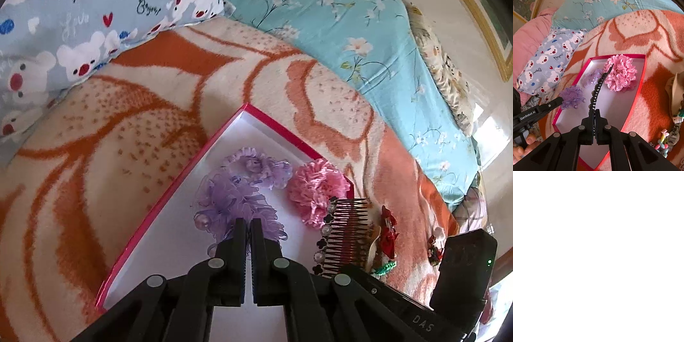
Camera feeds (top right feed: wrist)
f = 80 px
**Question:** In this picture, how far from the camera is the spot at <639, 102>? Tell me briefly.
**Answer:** 5.9 inches.

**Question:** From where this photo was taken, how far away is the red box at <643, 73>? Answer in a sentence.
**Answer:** The depth is 5.8 inches.

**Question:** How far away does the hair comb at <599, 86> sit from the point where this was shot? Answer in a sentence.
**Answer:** I'd say 5.5 inches.

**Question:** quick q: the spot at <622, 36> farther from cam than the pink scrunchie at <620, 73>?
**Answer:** yes

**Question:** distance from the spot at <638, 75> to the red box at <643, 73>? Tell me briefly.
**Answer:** About 1.0 inches apart.

